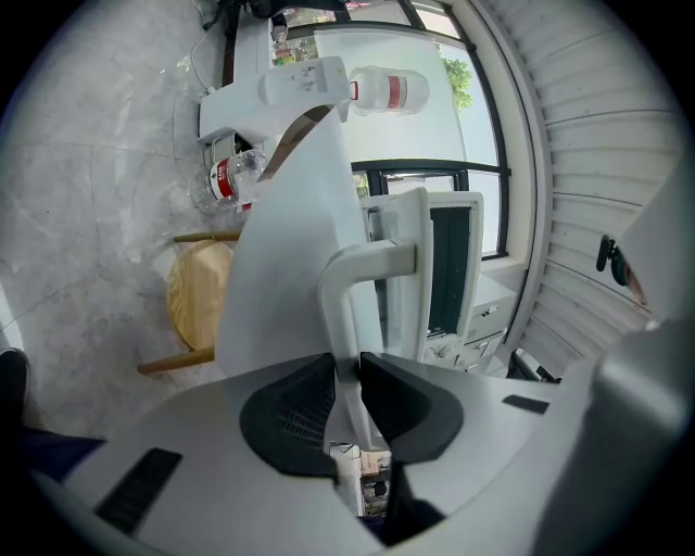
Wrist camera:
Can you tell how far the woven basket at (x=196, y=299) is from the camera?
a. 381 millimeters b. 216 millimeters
a. 381 millimeters
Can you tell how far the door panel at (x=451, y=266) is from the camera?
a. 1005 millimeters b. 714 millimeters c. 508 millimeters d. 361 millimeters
d. 361 millimeters
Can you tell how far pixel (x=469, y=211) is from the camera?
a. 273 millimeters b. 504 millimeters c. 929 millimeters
a. 273 millimeters
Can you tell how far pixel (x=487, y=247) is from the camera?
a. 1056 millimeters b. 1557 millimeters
b. 1557 millimeters
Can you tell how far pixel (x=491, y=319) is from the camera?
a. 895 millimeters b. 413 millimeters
a. 895 millimeters
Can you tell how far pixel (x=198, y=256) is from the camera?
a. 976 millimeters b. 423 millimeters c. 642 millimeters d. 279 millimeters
b. 423 millimeters
